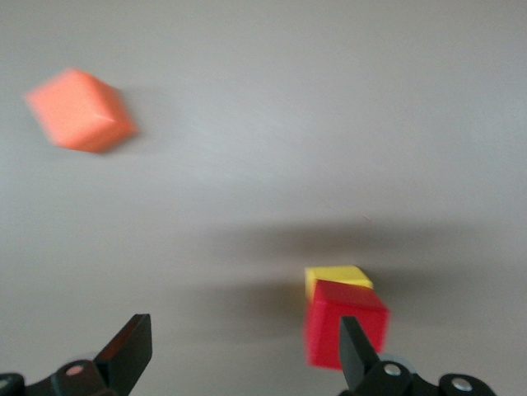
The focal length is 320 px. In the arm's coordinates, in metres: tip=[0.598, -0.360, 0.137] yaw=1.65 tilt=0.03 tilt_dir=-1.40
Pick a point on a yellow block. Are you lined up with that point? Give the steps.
Yellow block: pixel (342, 274)
Where the gripper would land: (261, 251)
Offset right in the image ≈ 0.076 m
Offset up in the image ≈ -0.017 m
Image right, in the arm's axes = (cos(yaw), sin(yaw)) = (cos(1.65), sin(1.65)) = (-0.079, 0.997)
Image up, in the arm's axes = (-sin(yaw), cos(yaw)) = (-0.997, -0.079)
Move = offset right × image right + offset up × image up = 0.076 × (-0.079, 0.997) + (-0.017) × (-0.997, -0.079) = (0.011, 0.077) m
New position = tip + move = (0.598, -0.360) + (0.011, 0.077) = (0.609, -0.283) m
Distance to move = √(0.011² + 0.077²) = 0.078 m
Lined up (within 0.02 m)? 0.078 ≥ 0.02, so no
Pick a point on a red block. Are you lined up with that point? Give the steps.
Red block: pixel (335, 300)
Where the gripper would land: (261, 251)
Offset right in the image ≈ 0.058 m
Offset up in the image ≈ -0.016 m
Image right, in the arm's axes = (cos(yaw), sin(yaw)) = (cos(1.65), sin(1.65)) = (-0.079, 0.997)
Image up, in the arm's axes = (-sin(yaw), cos(yaw)) = (-0.997, -0.079)
Move = offset right × image right + offset up × image up = 0.058 × (-0.079, 0.997) + (-0.016) × (-0.997, -0.079) = (0.011, 0.059) m
New position = tip + move = (0.598, -0.360) + (0.011, 0.059) = (0.609, -0.301) m
Distance to move = √(0.011² + 0.059²) = 0.060 m
Lined up (within 0.02 m)? 0.060 ≥ 0.02, so no
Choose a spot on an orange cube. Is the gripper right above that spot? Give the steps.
Orange cube: pixel (81, 113)
Where the gripper would land: (261, 251)
Offset right in the image ≈ -0.145 m
Offset up in the image ≈ 0.129 m
Image right, in the arm's axes = (cos(yaw), sin(yaw)) = (cos(1.65), sin(1.65)) = (-0.079, 0.997)
Image up, in the arm's axes = (-sin(yaw), cos(yaw)) = (-0.997, -0.079)
Move = offset right × image right + offset up × image up = -0.145 × (-0.079, 0.997) + 0.129 × (-0.997, -0.079) = (-0.117, -0.155) m
New position = tip + move = (0.598, -0.360) + (-0.117, -0.155) = (0.481, -0.515) m
Distance to move = √((-0.117)² + (-0.155)²) = 0.194 m
Lined up (within 0.02 m)? 0.194 ≥ 0.02, so no
